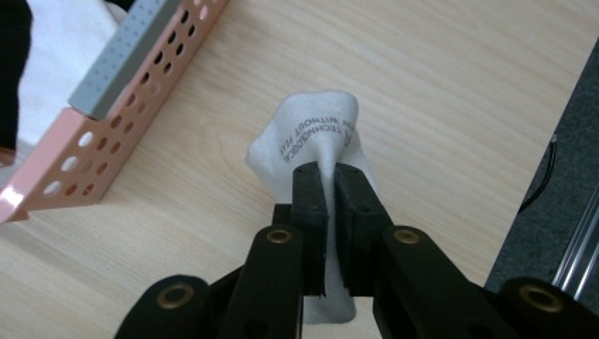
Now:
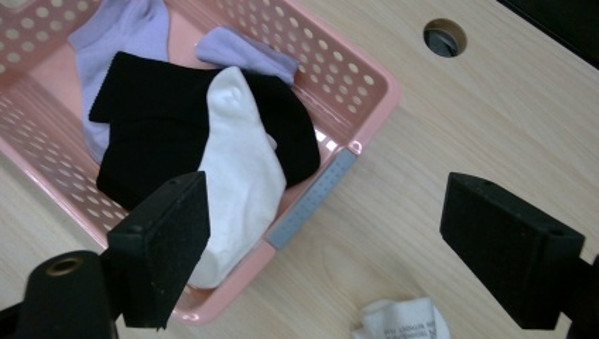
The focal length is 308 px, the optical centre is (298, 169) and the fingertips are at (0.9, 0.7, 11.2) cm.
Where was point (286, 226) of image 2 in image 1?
[92, 80]
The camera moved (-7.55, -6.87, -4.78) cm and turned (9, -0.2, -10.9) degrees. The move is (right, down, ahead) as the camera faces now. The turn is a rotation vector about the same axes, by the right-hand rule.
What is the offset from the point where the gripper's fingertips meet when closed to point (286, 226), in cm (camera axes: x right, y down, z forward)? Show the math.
Match in image 1: (92, 80)
Lens distortion: small
Corrected for the turn = (92, 80) rotated by (-9, 0.2, 10.9) degrees = (117, 95)
Disparity in x = 117 - 286 = -169 px
Pixels from centre = 117 - 298 = -181 px
Depth = (focal length * move right - pixels from centre * move ahead) / disparity = (308 * (-7.55) - (-181) * (-4.78)) / (-169) = (-2325.4 - 865.18) / (-169) = -3190.58 / (-169) = 18.9 cm
Right of the camera = (x - centre x) * depth / focal length = (286 - 298) * 18.9 / 308 = -0.7 cm
Down from the camera = (y - centre y) * depth / focal length = (226 - 169) * 18.9 / 308 = 3.5 cm
Offset = (right, down, depth) - fingertips = (-0.7, 3.5, 18.9) - (0.9, 0.7, 11.2) = (-1.6, 2.8, 7.7) cm
Between the fingers? no
